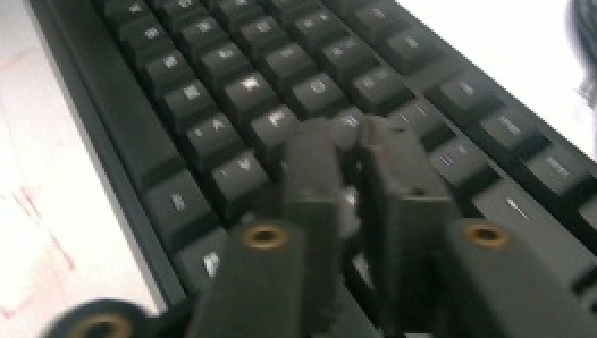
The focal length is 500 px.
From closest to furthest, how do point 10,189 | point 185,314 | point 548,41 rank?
point 185,314, point 10,189, point 548,41

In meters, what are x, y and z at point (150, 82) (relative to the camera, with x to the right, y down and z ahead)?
(-0.054, -0.032, 0.178)

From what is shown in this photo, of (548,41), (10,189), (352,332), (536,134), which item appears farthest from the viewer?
(548,41)

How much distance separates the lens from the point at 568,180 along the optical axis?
14.2cm

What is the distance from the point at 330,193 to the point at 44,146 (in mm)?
149

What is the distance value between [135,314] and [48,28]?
18.4cm

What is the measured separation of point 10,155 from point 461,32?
0.624 feet

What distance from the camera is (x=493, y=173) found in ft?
0.48

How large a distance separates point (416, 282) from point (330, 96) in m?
0.10

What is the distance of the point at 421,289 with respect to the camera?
0.08 m

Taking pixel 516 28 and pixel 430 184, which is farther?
pixel 516 28

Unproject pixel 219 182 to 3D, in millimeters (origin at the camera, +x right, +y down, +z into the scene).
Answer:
(-24, 4, 151)

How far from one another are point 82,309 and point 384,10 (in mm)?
160

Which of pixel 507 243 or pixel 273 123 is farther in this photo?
pixel 273 123

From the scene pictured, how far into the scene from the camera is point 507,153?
0.15 meters

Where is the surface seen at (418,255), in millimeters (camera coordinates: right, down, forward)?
(19, 13, 77)

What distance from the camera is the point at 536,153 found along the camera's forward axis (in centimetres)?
14.8

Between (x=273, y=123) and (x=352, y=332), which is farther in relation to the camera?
(x=273, y=123)

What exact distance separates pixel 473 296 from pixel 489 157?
0.10 meters

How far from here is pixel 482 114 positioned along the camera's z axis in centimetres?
16.0

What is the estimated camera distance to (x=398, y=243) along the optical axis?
0.08m

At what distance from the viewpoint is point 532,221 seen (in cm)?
13.6

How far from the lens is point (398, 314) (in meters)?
0.08
